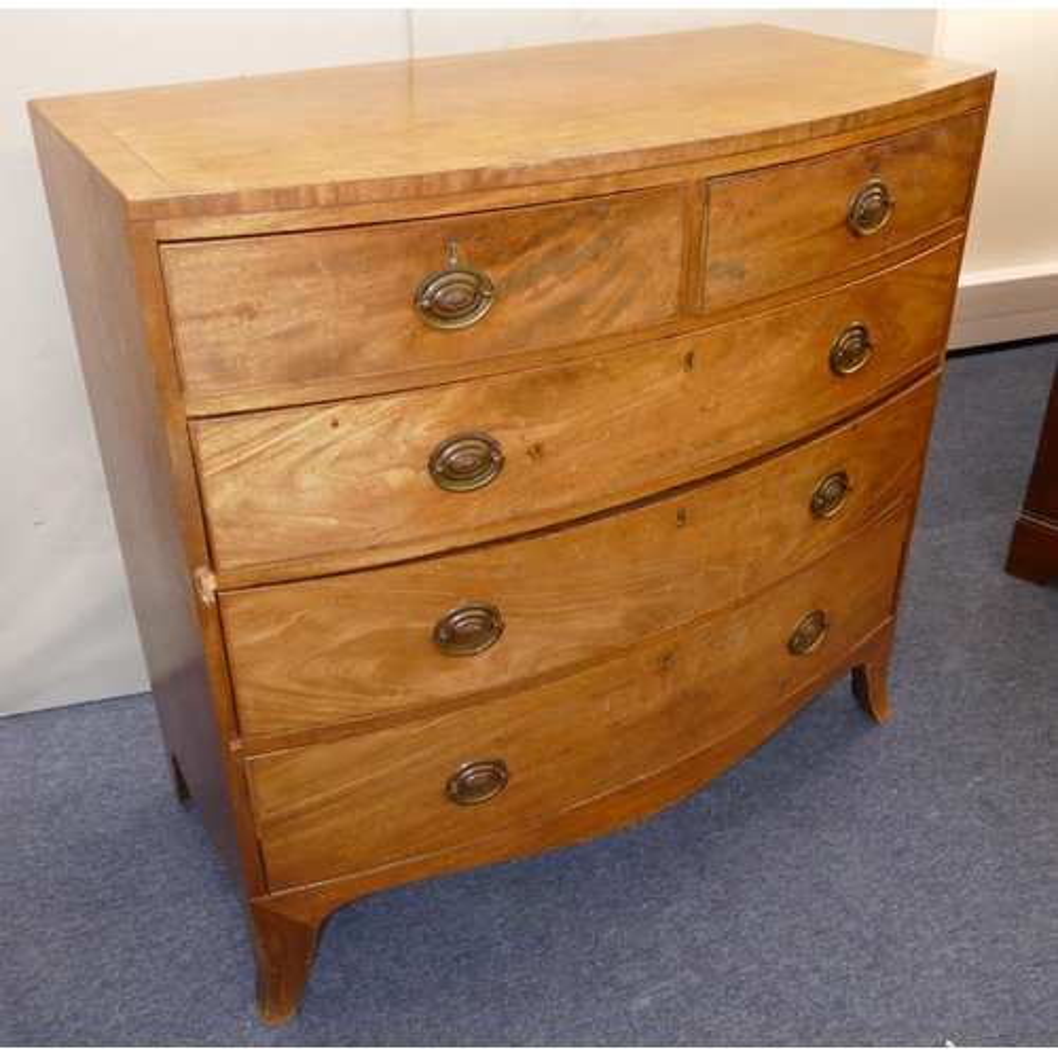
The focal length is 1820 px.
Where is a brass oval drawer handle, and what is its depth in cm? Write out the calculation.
Location: (453, 295)
Opposite edges: (420, 318), (485, 276)
Size in the image = sqrt((485 - 420)^2 + (318 - 276)^2) = 77 px
True size ≈ 8.0 cm
Distance = focal length * true size / size in the image = 1820 * 8.0 / 77 = 189.1 cm
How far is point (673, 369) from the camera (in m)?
2.047
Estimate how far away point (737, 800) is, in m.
2.636
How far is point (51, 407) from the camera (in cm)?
257.0
